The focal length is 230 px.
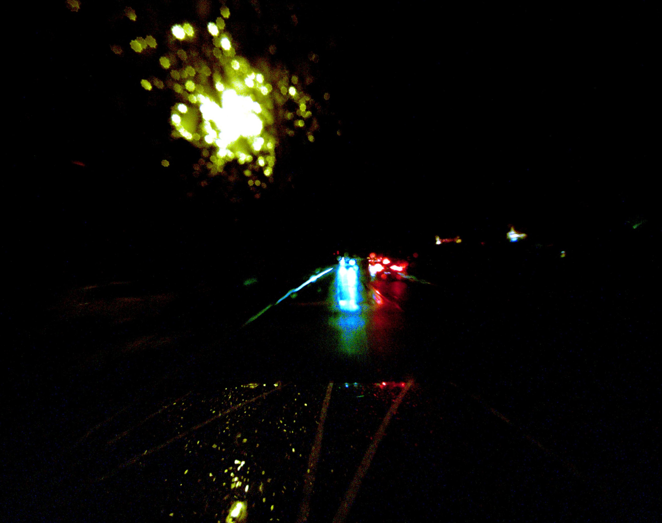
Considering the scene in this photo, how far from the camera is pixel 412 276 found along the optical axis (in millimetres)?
18551

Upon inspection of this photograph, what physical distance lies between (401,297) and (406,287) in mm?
3132

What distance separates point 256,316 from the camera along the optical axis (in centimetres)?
683

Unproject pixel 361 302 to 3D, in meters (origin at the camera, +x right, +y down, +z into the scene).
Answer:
(1.11, 1.47, 8.82)

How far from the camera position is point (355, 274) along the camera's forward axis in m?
22.7

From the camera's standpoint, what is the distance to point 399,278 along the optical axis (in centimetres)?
1642

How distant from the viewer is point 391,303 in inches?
336

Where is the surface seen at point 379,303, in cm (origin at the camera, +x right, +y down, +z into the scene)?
(175, 145, 859)

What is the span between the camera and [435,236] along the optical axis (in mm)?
44283

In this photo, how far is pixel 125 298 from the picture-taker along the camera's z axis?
6073 millimetres

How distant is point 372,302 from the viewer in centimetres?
875

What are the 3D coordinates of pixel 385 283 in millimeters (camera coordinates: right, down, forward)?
(3301, 1238, 14541)

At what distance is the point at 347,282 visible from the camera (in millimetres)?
15506

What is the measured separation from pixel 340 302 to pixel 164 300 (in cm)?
590
